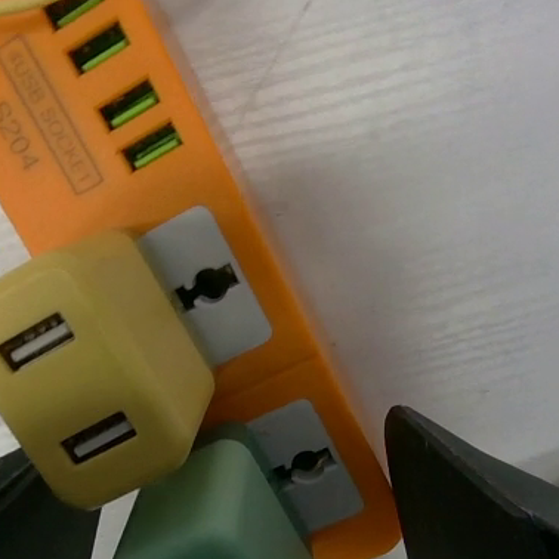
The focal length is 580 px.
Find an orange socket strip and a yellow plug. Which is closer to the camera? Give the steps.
Orange socket strip: pixel (22, 105), depth ≈ 11.9 cm
Yellow plug: pixel (74, 342), depth ≈ 8.9 cm
Comparison: 8.9 < 11.9
Answer: yellow plug
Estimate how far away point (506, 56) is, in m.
0.140
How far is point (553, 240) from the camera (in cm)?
15.2
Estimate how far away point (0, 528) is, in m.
0.087
